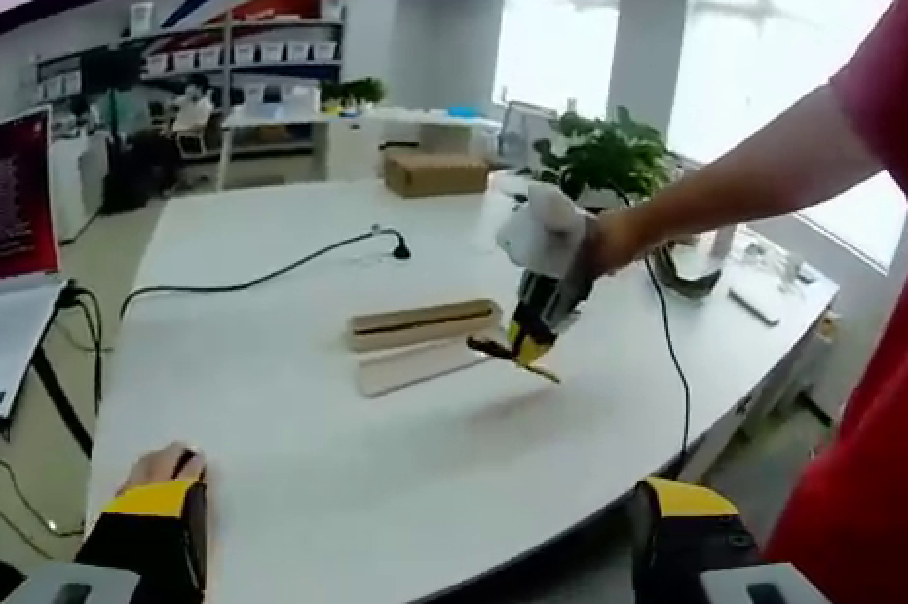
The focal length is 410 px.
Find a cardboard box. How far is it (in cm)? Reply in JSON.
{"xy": [414, 176], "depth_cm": 116.2}
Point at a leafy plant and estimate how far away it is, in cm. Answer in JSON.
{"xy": [620, 156], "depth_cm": 102.9}
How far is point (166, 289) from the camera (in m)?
0.62
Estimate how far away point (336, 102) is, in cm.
340.3
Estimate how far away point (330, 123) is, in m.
2.91
